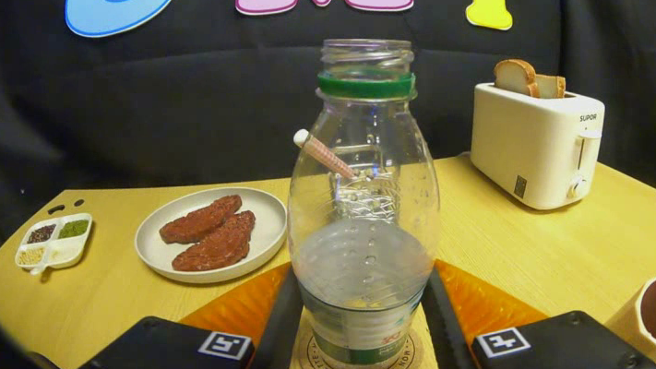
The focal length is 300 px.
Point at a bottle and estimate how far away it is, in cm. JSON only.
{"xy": [364, 211], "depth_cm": 9.2}
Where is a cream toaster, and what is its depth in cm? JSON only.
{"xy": [537, 133], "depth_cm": 32.7}
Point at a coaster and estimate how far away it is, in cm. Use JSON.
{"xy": [311, 359], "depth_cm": 15.4}
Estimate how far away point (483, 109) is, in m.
0.442
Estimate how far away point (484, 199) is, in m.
0.409
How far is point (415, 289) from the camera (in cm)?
10.5
